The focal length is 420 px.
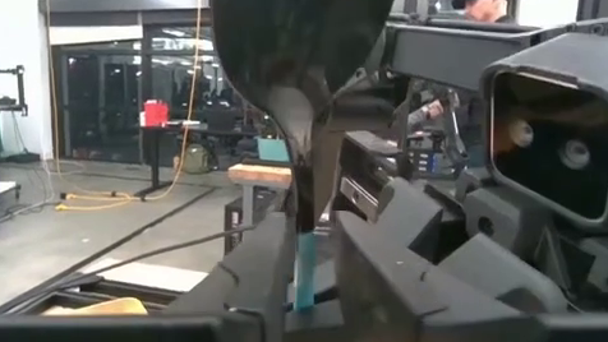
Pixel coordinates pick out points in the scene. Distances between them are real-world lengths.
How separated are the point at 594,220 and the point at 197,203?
4189 mm

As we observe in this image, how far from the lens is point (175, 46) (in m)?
4.518

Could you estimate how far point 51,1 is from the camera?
4.539 metres

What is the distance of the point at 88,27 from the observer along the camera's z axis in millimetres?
4563

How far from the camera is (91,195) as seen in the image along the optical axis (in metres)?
4.184

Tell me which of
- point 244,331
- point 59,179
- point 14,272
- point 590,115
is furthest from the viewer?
point 59,179

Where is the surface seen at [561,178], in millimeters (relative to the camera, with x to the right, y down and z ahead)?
(77, 2, 129)

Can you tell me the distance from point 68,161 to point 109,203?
1.351 m

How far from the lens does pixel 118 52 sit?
4.595 metres

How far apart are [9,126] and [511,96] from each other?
5.031m

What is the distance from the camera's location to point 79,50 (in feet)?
15.200

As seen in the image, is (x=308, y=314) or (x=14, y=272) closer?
(x=308, y=314)

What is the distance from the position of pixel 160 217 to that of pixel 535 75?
3817mm

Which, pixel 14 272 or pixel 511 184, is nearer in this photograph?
pixel 511 184

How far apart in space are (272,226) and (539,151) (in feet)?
0.300

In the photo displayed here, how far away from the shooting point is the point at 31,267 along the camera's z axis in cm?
261.1

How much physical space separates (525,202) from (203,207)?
4022 millimetres

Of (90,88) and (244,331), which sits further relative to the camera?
(90,88)

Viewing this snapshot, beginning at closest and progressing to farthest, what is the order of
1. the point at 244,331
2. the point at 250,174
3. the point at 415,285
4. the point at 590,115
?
the point at 244,331, the point at 415,285, the point at 590,115, the point at 250,174

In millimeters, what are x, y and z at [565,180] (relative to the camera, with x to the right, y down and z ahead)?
(78, 3, 128)

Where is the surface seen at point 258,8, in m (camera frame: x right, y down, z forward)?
(-0.009, -0.033, 0.082)

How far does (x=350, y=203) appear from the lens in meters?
0.211

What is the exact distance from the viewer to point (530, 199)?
137 millimetres
